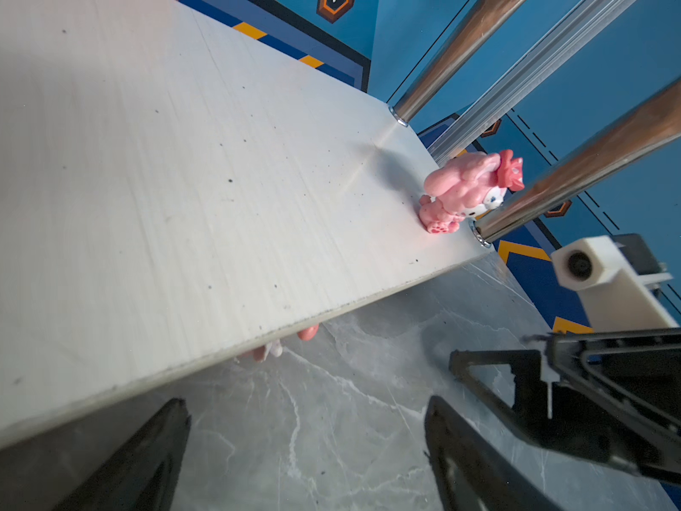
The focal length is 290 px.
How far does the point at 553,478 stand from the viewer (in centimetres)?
29.9

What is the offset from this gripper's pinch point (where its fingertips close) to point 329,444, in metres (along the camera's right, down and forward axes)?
(0.005, 0.049, 0.067)

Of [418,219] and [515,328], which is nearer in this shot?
[418,219]

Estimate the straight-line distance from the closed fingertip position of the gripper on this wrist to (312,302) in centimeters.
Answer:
3.8

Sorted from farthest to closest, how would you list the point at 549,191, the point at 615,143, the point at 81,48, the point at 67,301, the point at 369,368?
the point at 549,191 → the point at 615,143 → the point at 369,368 → the point at 81,48 → the point at 67,301

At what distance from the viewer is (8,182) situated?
65 mm

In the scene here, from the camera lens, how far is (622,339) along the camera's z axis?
0.530 ft

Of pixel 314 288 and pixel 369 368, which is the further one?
pixel 369 368

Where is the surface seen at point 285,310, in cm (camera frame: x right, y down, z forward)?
(-2.1, 1.9, 10.4)

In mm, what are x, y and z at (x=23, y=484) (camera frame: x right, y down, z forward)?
(-103, 70, 82)

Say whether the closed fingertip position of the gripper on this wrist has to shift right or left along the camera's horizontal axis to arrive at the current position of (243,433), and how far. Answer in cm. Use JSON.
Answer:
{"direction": "left", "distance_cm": 3.5}

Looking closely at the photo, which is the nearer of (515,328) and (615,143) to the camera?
(615,143)

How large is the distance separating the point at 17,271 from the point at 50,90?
0.064 meters

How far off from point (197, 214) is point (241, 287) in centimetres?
3.0

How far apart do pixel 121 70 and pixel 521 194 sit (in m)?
0.311

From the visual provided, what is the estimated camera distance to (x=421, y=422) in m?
0.218

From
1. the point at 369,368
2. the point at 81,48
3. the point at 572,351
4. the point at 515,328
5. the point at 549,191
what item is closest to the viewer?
the point at 81,48

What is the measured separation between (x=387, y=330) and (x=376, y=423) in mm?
71

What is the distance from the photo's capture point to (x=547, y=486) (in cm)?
28.5

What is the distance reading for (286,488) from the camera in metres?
0.136

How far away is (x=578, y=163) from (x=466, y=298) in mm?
177

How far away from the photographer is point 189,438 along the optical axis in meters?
0.119

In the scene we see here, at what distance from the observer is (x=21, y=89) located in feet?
0.254

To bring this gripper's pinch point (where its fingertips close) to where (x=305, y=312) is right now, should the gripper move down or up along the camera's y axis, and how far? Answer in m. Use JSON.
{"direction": "up", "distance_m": 0.029}

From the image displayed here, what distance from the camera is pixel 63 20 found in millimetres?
101

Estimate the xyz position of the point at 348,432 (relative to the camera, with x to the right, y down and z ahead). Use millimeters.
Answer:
(4, 98, 173)
